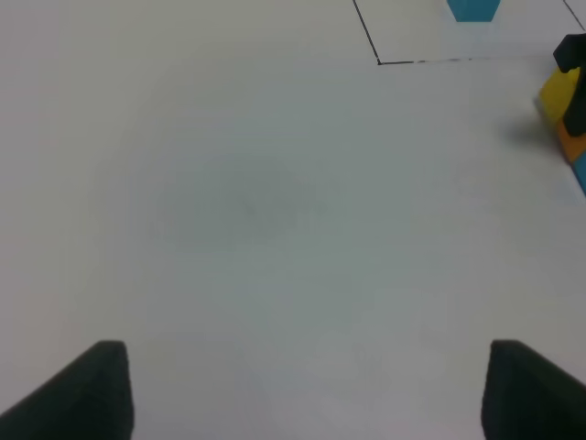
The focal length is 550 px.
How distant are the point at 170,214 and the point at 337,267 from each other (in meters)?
0.13

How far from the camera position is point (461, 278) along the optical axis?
403mm

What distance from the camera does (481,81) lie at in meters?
0.52

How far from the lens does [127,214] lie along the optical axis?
16.12 inches

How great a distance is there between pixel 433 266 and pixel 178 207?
0.19 metres

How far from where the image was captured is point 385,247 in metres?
0.41

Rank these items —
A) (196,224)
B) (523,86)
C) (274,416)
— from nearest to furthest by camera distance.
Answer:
(274,416)
(196,224)
(523,86)

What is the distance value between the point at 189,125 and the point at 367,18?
0.740ft

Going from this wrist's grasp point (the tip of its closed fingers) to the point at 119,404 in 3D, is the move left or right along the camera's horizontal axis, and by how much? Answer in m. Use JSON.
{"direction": "left", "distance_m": 0.041}

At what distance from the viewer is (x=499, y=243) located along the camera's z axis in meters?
0.42

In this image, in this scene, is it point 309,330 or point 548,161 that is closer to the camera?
point 309,330

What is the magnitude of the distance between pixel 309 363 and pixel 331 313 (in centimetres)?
3.9

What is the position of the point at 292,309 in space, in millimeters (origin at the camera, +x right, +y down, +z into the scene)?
(-4, 58, 378)

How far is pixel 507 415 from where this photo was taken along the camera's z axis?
10.6cm

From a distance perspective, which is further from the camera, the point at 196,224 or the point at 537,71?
the point at 537,71

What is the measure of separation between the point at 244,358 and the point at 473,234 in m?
0.20

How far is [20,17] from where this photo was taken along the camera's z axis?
0.52m

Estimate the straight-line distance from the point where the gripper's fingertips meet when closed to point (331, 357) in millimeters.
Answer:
245

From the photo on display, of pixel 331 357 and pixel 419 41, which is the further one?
pixel 419 41

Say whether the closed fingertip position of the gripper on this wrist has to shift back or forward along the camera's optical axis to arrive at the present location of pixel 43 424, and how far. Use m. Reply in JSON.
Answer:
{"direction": "back", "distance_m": 0.033}

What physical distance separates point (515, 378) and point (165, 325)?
0.29 meters

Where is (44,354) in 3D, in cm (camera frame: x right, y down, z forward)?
(-15.7, 8.1, 34.7)

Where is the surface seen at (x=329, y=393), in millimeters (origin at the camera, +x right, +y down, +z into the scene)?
(19, 106, 348)

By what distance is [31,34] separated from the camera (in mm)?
508

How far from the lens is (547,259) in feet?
1.37

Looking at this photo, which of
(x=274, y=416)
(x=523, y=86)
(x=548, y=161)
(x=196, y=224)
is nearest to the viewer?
(x=274, y=416)

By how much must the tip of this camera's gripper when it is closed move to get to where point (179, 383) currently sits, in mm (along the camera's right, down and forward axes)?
(-76, 68, 220)
